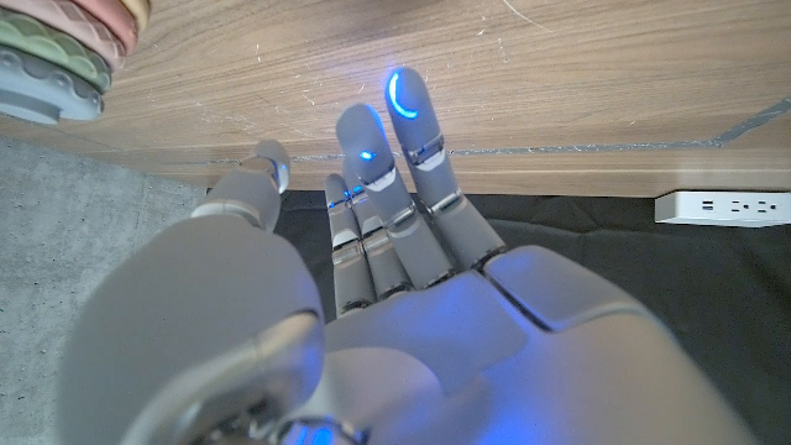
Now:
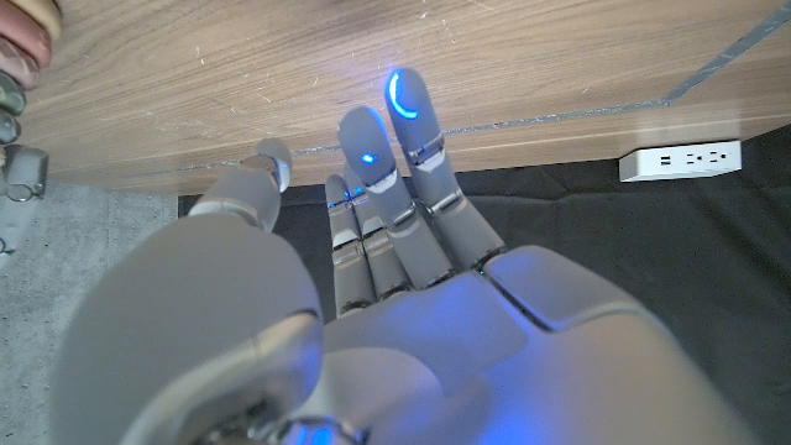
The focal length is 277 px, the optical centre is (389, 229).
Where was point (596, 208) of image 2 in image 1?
[627, 246]
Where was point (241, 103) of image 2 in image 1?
[286, 102]
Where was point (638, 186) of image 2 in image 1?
[675, 228]
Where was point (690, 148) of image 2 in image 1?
[736, 195]
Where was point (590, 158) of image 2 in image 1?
[624, 194]
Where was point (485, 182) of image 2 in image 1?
[511, 207]
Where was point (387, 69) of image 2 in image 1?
[434, 83]
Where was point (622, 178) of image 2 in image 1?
[657, 219]
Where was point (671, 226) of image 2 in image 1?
[709, 275]
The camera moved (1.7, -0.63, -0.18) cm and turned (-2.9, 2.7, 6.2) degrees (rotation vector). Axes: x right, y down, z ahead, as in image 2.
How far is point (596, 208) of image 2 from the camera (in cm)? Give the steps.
Match in image 1: (627, 246)
Lens distortion: small
Corrected for the turn = (627, 246) rotated by (2.9, -2.7, -6.2) degrees = (605, 207)
Shift in x = 605 - 596 = 9 px, too small to triangulate
Estimated depth ~ 56.2 cm
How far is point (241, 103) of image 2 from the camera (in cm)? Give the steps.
Match in image 1: (286, 102)
Lens distortion: small, but non-square pixels can throw off triangulation
Estimated depth ~ 31.2 cm
